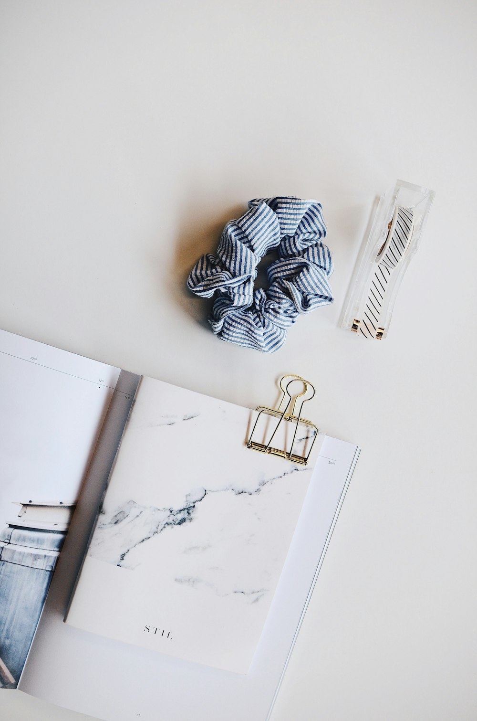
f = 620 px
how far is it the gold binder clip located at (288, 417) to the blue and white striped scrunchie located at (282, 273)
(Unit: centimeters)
11.2
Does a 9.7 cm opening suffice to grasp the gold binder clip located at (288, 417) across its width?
yes
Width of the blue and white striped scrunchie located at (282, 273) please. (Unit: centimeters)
12.5
